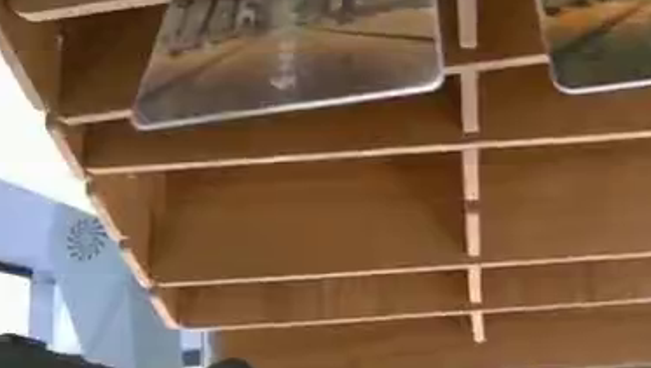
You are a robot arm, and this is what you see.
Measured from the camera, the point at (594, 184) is 9.1 inches away.
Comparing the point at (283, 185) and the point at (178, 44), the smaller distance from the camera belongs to the point at (178, 44).
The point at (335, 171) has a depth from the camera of 9.9 inches.
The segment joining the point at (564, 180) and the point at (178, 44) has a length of 5.4 inches.
